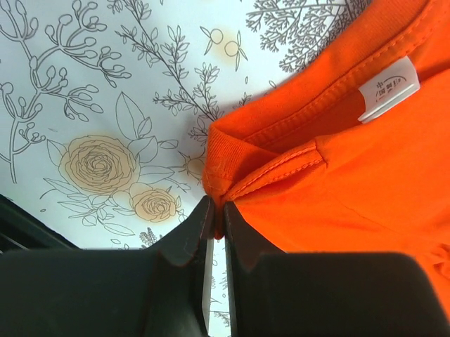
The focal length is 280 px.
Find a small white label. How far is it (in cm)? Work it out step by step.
Location: (396, 83)
Endpoints: (375, 77), (394, 105)
Span in the image = √((394 - 375)² + (105 - 77)²) = 34 px
True span ≈ 1.8 cm
Depth = focal length × true span / span in the image = 280 × 1.8 / 34 = 14.8 cm
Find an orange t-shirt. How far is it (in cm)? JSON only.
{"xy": [320, 180], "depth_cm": 17.4}
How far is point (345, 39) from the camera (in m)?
0.13
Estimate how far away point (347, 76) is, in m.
0.15
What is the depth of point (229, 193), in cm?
15.4
